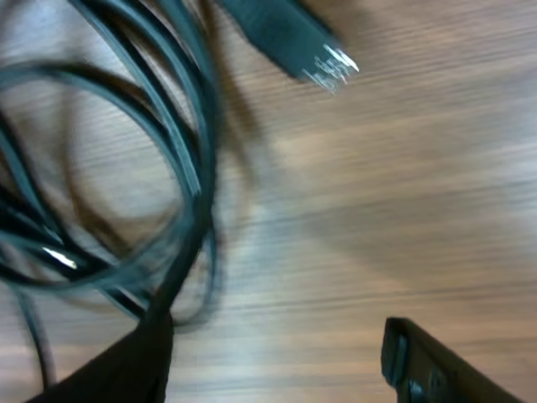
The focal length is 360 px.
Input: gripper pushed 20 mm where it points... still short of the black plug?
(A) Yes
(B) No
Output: A
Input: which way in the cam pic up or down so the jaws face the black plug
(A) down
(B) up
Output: B
